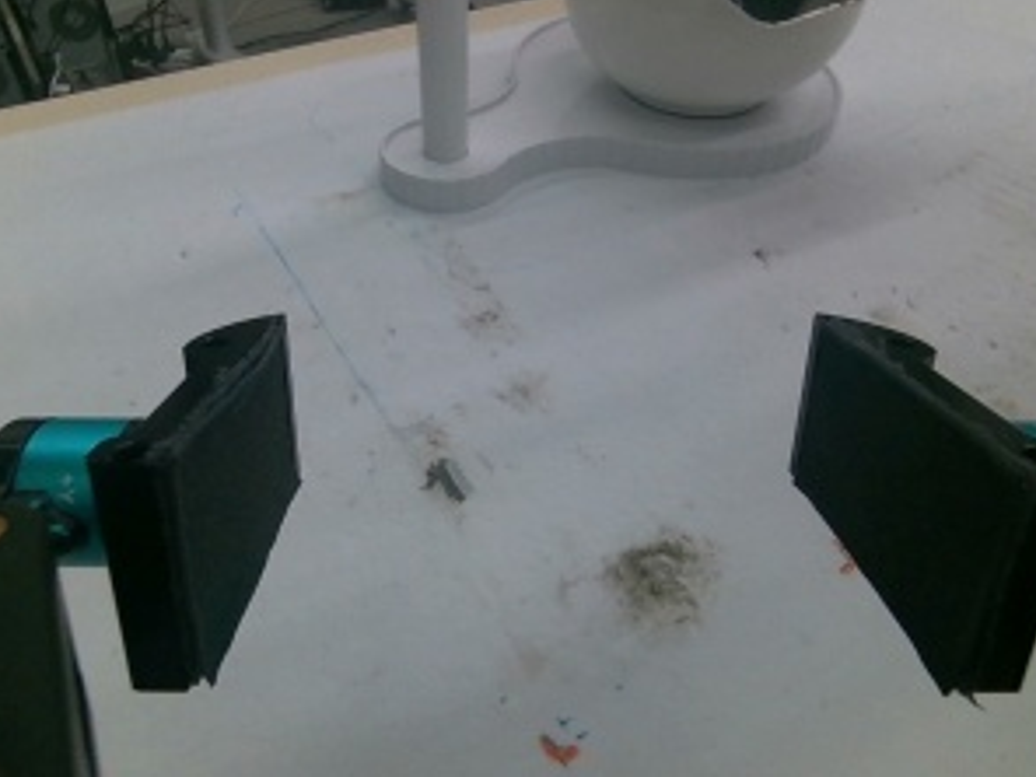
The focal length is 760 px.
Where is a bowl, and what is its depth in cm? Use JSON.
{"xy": [712, 29], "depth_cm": 30.7}
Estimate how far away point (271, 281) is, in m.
0.292
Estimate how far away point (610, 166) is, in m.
0.352
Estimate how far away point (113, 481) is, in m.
0.070
